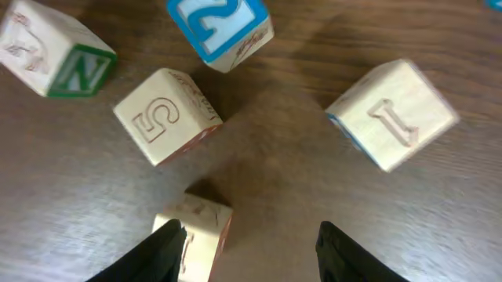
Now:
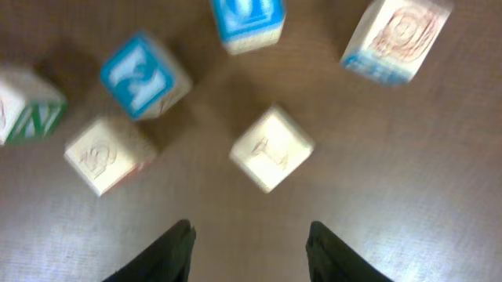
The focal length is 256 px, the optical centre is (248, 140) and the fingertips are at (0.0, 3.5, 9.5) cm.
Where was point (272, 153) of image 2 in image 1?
[397, 117]
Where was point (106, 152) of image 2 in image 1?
[167, 107]
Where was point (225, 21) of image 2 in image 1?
out of view
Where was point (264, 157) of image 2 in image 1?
[386, 122]
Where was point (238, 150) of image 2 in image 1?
[344, 112]
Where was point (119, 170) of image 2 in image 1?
[183, 131]
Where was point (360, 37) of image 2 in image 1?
out of view
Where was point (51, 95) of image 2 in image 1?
[100, 44]
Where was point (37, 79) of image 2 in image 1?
[84, 26]
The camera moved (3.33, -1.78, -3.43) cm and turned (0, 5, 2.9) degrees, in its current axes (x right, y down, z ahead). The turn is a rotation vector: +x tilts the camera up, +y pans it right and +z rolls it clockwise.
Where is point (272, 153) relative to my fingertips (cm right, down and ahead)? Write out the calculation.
Match in image 1: (397, 117)
Lens distortion: small
Corrected for the turn = (397, 117) rotated by (0, -5, -2.9) degrees = (367, 111)
Parallax in x = 367 - 272 = 95 px
Pixels from centre = 367 - 248 = 119 px
Depth = (focal length × move right - pixels from centre × move ahead) / parallax = (256 × 3.33 - 119 × (-3.43)) / 95 = (852.48 - (-408.17)) / 95 = 1260.65 / 95 = 13.3 cm
Right of the camera = (x - centre x) × depth / focal length = (272 - 248) × 13.3 / 256 = 1.2 cm
Down from the camera = (y - centre y) × depth / focal length = (153 - 140) × 13.3 / 256 = 0.7 cm
From the fingertips = (right, down, depth) - fingertips = (1.2, 0.7, 13.3) - (0.0, 3.5, 9.5) = (1.2, -2.8, 3.8) cm
Between the fingers? no
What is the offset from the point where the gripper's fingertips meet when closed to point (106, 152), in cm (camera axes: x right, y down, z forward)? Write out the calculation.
Match in image 1: (167, 107)
Lens distortion: small
Corrected for the turn = (167, 107) rotated by (0, -5, -2.9) degrees = (140, 111)
Parallax in y = 111 - 152 = -41 px
Pixels from centre = 111 - 140 = -29 px
Depth = (focal length × move down - pixels from centre × move ahead) / parallax = (256 × (-1.78) - (-29) × (-3.43)) / (-41) = (-455.68 - 99.47) / (-41) = -555.15 / (-41) = 13.5 cm
Right of the camera ≈ -7.6 cm
Down from the camera ≈ 0.7 cm
From the fingertips = (right, down, depth) - fingertips = (-7.6, 0.7, 13.5) - (0.0, 3.5, 9.5) = (-7.6, -2.8, 4.0) cm
Between the fingers? no
